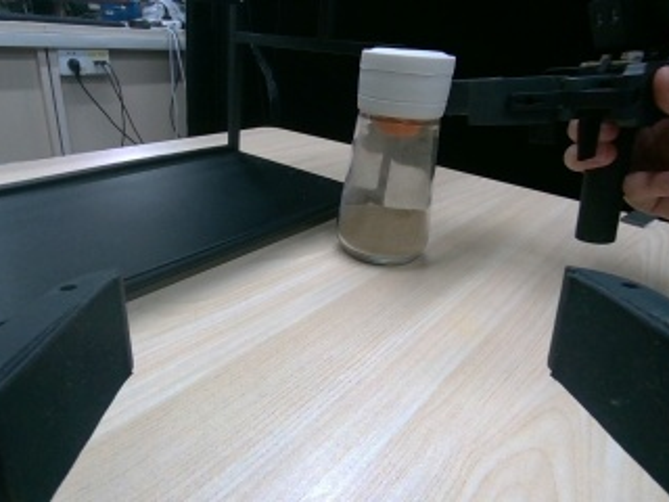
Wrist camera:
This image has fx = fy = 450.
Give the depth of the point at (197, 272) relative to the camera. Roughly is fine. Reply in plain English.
The z-distance from the camera to the point at (197, 272) is 29 centimeters.
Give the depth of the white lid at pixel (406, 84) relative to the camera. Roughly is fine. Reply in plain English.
The z-distance from the camera to the white lid at pixel (406, 84) is 26 centimeters.
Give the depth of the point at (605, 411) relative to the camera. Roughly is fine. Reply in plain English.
The z-distance from the camera to the point at (605, 411) is 9 centimeters.
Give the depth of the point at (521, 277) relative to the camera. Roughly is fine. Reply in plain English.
The z-distance from the camera to the point at (521, 277) is 34 centimeters.
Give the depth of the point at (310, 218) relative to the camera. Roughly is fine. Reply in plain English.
The z-distance from the camera to the point at (310, 218) is 37 centimeters.
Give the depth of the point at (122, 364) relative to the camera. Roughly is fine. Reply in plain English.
The z-distance from the camera to the point at (122, 364) is 9 centimeters.
